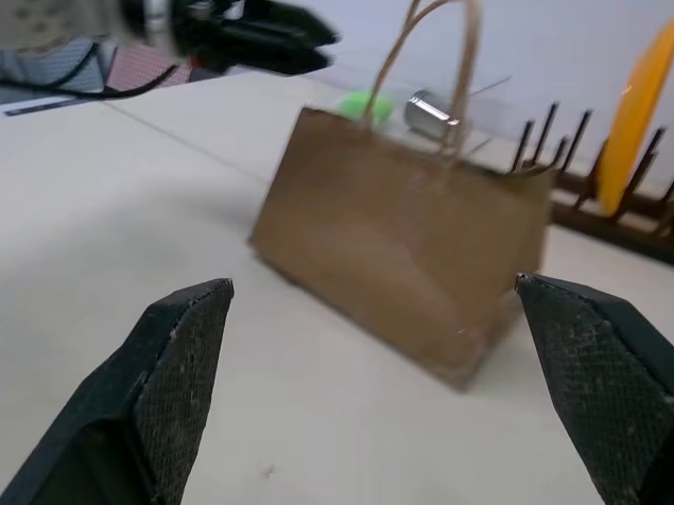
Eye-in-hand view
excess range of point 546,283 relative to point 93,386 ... 3.1 centimeters
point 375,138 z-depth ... 28.1 centimeters
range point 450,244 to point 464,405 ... 9.9 centimeters
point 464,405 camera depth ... 25.5 centimeters
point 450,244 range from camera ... 25.3 centimeters
